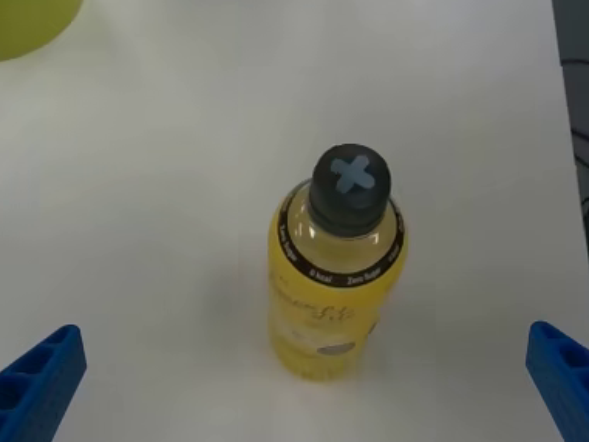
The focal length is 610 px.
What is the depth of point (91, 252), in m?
0.423
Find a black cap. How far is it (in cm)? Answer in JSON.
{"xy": [347, 190], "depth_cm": 22.3}
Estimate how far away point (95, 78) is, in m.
0.506
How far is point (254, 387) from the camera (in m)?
0.381
